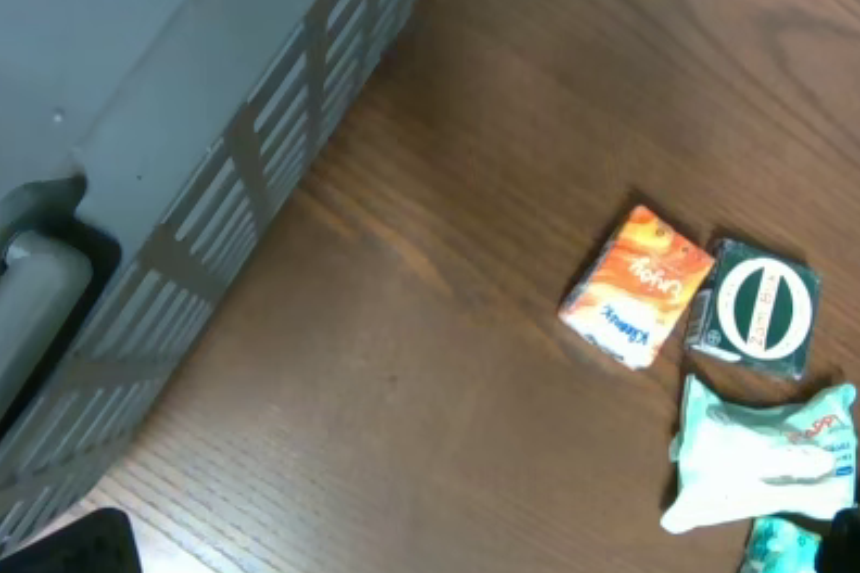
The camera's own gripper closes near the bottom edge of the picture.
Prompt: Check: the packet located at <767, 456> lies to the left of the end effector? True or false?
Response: false

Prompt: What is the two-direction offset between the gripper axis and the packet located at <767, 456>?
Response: 6.1 in right, then 6.3 in down

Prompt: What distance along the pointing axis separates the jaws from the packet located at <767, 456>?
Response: 8.8 in

